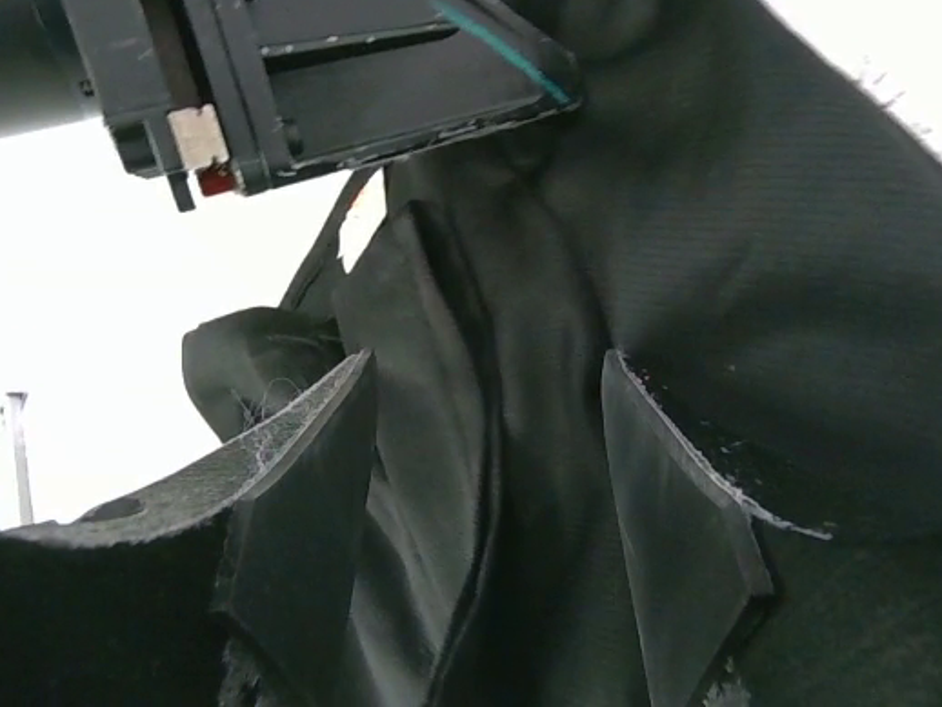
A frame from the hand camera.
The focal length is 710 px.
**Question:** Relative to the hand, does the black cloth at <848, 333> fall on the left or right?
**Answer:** Right

